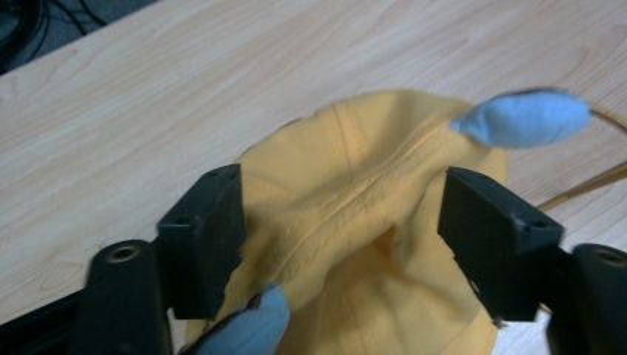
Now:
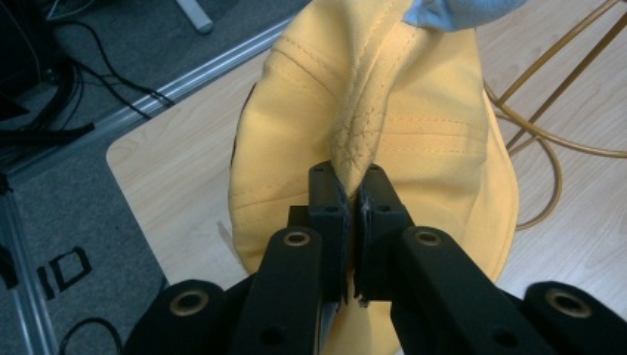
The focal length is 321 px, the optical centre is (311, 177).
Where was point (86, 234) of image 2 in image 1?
hidden
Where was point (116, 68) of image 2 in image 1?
[88, 4]
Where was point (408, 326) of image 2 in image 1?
on the gripper
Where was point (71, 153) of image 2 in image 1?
hidden
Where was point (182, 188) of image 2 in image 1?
[57, 180]
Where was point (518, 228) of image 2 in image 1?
hidden
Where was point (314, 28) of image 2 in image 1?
moved
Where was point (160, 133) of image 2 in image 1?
[40, 87]
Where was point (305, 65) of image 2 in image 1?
moved
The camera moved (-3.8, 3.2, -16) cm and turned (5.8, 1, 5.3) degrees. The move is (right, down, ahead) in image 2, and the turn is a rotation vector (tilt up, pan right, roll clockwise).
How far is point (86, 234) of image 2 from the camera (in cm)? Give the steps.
Match in image 1: hidden, so can't triangulate
Depth ≈ 103.9 cm
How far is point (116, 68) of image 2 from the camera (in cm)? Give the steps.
Match in image 1: (88, 4)
Lens distortion: small
Without the rotation = (88, 4) rotated by (-5.8, -1, -5.3) degrees = (77, 62)
Disparity in x = 77 − 116 = -39 px
Pixels from centre = 77 − 311 = -234 px
Depth = (focal length × move right − pixels from centre × move ahead) / disparity = (321 × (-3.8) − (-234) × (-16)) / (-39) = (-1219.8 − 3744) / (-39) = -4963.8 / (-39) = 127.3 cm
